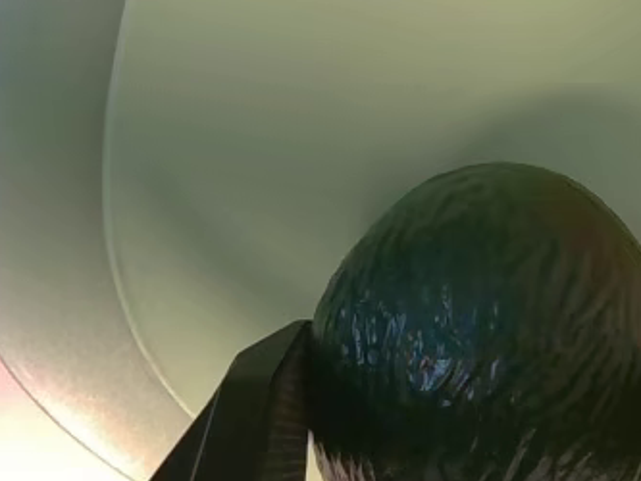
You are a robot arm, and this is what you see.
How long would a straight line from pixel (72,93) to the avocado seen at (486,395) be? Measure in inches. 3.9 inches
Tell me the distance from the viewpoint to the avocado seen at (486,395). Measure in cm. 9.5 centimetres
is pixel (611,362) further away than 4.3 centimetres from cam Yes
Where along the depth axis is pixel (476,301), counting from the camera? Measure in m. 0.097 metres
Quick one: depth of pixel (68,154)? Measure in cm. 15.6 centimetres
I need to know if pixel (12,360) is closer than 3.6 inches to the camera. No
